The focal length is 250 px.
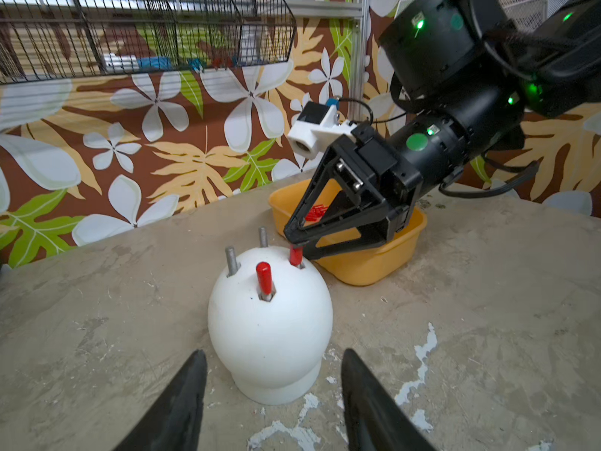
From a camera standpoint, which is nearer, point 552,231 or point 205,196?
point 552,231

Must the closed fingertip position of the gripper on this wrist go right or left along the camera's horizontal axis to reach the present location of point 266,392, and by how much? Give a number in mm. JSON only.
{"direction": "left", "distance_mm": 21}

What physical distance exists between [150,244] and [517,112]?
1.752 feet

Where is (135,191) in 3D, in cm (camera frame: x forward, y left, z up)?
(53.5, 37.5, 7.1)

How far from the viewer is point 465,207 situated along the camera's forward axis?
539 mm

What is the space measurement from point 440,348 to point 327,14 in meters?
0.753

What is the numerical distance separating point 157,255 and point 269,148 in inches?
16.63

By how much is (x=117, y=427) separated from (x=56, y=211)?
44.8 centimetres

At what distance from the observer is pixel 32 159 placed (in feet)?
1.344

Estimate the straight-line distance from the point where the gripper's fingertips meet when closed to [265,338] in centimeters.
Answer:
9.9

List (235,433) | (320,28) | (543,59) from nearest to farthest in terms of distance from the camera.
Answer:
(543,59) < (235,433) < (320,28)

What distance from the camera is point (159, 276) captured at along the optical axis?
385 mm

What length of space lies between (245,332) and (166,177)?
0.503 m

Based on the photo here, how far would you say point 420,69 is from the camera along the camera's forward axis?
0.204 meters

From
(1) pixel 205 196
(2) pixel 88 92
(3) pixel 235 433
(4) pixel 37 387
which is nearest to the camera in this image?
(3) pixel 235 433

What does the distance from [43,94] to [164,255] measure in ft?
1.094

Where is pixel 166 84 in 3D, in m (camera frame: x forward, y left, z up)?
(0.506, 0.287, 0.280)

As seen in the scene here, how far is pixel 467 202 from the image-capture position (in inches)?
21.89

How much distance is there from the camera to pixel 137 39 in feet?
1.467

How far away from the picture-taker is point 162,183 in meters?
0.567

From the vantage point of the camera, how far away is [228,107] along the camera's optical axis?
0.608 m

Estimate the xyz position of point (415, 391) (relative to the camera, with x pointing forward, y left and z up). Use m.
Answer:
(0.246, -0.104, -0.143)

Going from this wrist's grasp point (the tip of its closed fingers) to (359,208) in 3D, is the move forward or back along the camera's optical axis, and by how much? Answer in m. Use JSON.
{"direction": "forward", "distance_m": 0.094}

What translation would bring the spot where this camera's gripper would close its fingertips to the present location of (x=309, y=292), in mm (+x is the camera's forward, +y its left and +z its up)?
(113, -16, -2)

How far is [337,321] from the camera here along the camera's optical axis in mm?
311

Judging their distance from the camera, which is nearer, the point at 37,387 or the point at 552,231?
the point at 37,387

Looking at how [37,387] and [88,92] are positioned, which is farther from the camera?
[88,92]
